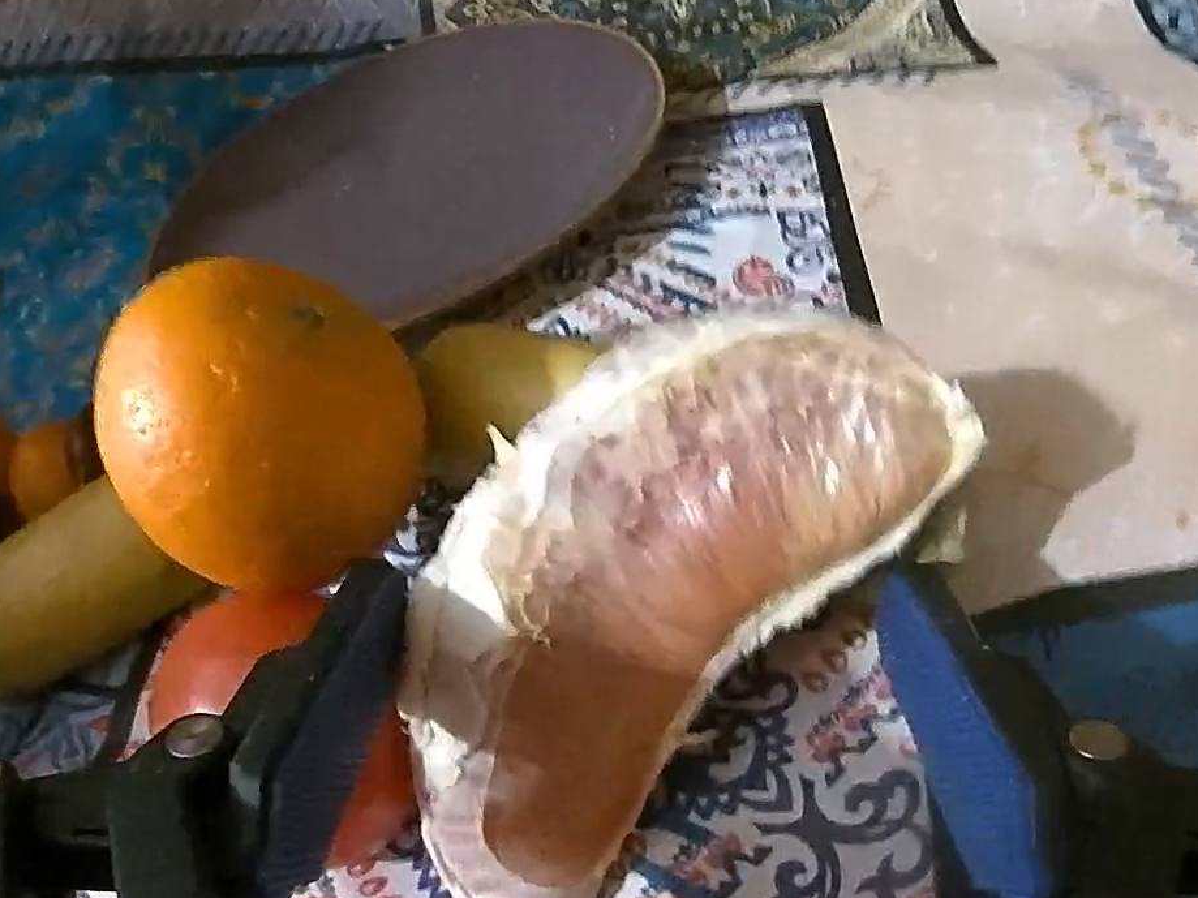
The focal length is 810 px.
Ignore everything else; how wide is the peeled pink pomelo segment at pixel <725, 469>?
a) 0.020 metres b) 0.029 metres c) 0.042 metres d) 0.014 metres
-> c
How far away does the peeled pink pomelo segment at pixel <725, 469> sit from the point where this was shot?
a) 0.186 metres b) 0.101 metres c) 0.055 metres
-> b
